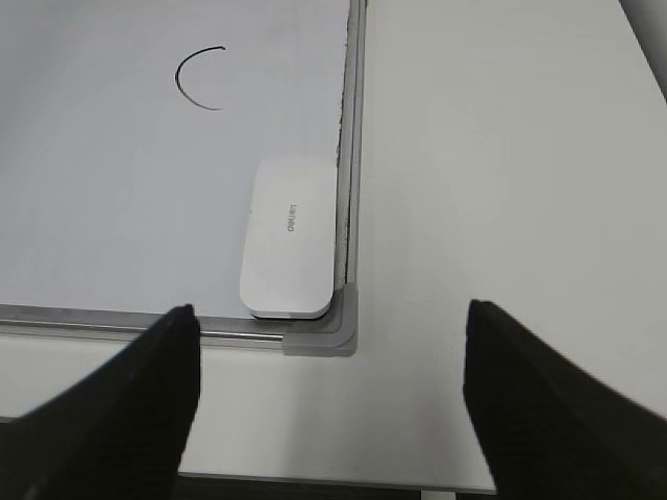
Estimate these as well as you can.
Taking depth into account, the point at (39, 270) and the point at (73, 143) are 4.9 inches apart.
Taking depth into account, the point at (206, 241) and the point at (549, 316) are 9.9 inches apart.
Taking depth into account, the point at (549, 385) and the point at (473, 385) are 1.3 inches apart.
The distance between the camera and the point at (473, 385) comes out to 4.5 inches.
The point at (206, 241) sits 15.0 inches from the camera.
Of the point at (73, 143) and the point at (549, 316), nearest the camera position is the point at (549, 316).
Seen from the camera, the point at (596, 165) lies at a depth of 17.0 inches.
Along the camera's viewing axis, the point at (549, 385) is 3.3 inches out.
